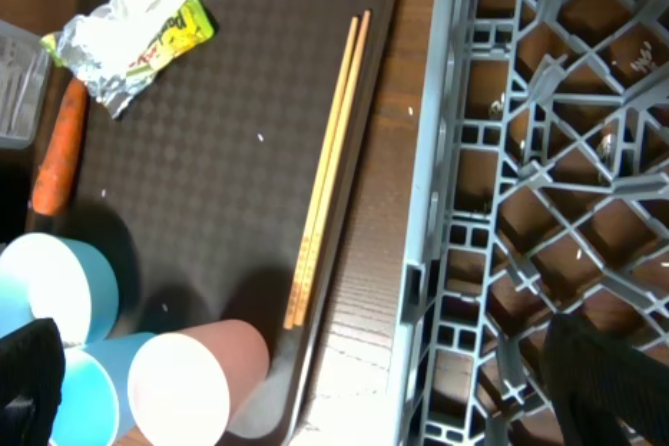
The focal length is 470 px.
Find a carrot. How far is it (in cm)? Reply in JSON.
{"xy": [60, 159], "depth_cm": 42.2}
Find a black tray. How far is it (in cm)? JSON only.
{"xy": [188, 208], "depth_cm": 39.5}
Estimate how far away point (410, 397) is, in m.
0.248
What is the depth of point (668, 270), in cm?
27.2
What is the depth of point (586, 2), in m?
0.292
